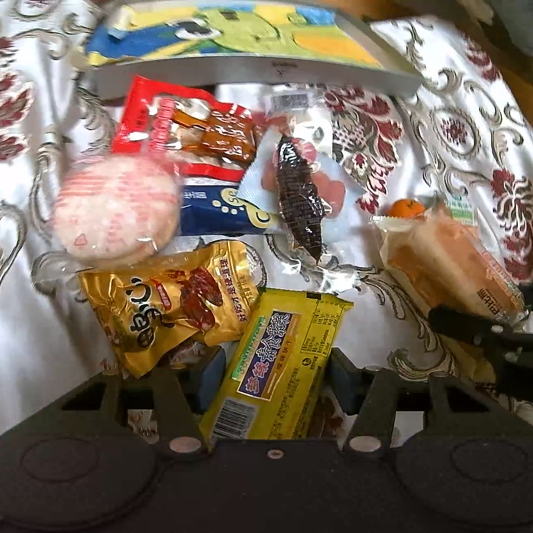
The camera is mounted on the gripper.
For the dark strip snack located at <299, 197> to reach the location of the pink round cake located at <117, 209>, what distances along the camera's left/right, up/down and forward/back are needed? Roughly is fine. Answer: left by 96 mm, down by 18 mm, back by 55 mm
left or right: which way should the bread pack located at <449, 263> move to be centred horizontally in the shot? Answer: left
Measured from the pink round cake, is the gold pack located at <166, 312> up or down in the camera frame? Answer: down
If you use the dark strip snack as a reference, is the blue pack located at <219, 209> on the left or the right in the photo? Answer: left
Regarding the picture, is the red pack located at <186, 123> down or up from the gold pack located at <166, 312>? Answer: up
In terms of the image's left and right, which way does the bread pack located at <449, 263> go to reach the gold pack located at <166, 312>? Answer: left
